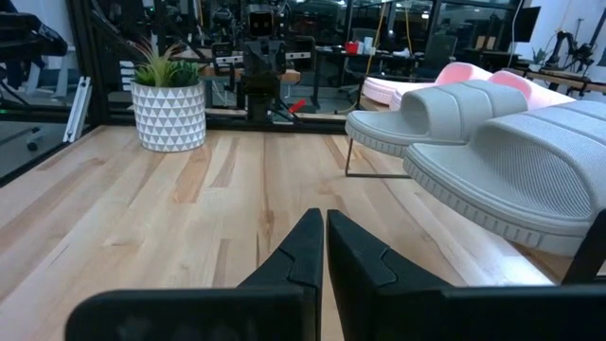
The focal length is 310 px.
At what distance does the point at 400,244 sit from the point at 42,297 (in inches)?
15.02

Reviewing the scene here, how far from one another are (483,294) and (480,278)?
0.382m

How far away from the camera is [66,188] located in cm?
45.0

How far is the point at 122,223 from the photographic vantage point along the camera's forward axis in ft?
1.275

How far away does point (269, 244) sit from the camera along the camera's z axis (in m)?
0.376

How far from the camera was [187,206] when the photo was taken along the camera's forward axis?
1.435ft

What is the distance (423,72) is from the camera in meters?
4.447

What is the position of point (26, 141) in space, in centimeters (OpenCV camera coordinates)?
(-53.4, -5.1, 59.2)

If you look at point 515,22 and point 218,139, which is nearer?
point 218,139

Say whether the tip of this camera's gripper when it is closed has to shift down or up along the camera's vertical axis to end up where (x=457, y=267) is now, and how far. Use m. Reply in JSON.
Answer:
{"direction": "down", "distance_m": 0.100}

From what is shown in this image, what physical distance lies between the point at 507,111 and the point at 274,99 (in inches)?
22.75

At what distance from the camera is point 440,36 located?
424.9 cm

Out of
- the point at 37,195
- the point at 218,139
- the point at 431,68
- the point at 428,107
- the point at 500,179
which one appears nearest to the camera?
the point at 500,179

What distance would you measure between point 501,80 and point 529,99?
0.066 metres

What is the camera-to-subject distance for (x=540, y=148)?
17.0 cm

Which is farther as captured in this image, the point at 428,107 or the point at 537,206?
the point at 428,107

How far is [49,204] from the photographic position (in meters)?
0.411

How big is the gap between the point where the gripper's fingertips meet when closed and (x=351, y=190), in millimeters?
419

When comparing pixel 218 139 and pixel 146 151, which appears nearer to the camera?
pixel 146 151

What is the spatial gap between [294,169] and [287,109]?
9.79 inches

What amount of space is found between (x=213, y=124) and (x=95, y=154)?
0.259m

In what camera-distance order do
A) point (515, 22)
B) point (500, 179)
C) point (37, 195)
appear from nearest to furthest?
1. point (500, 179)
2. point (37, 195)
3. point (515, 22)

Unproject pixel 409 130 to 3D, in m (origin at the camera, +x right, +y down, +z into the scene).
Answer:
(0.087, -0.031, 0.251)

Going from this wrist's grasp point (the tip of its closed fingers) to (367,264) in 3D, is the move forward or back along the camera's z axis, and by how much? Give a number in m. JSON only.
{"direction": "back", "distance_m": 0.042}

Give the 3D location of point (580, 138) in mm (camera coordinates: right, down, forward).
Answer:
(150, -16, 164)

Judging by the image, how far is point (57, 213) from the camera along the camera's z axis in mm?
395

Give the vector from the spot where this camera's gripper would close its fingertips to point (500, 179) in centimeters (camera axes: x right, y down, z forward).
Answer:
(10.8, -1.2, 7.4)
